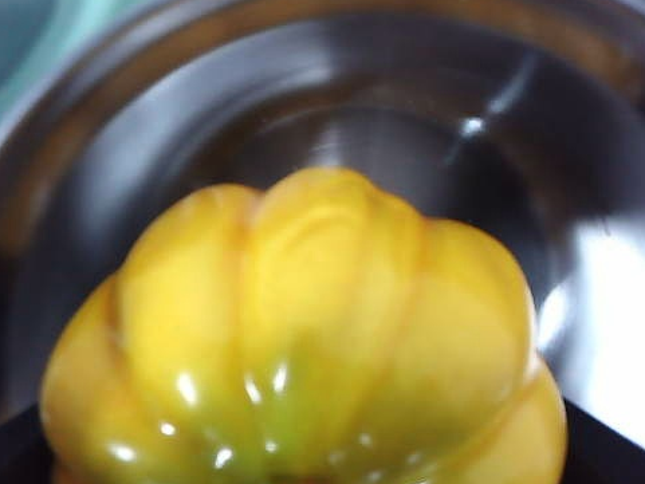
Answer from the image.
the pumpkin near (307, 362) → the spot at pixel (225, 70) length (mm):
94
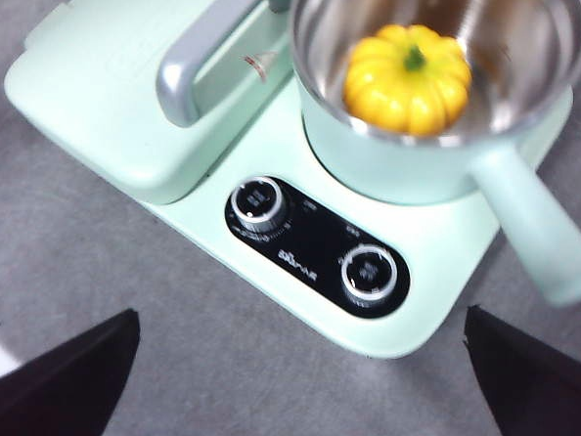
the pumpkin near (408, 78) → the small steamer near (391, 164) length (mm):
59
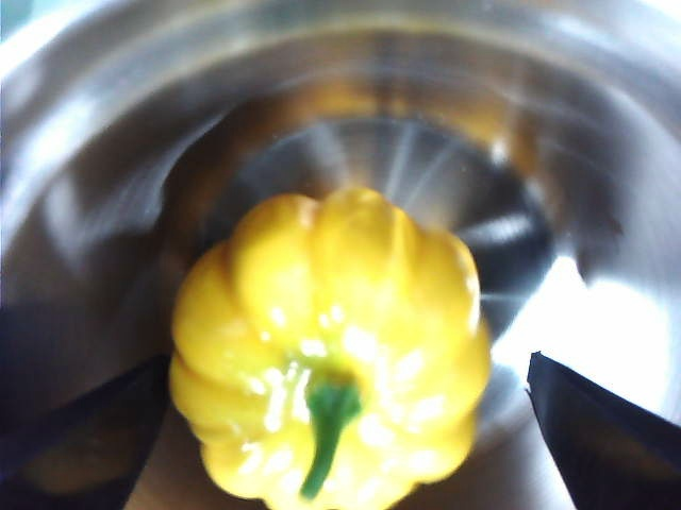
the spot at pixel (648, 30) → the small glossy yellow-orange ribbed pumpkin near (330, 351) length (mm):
115
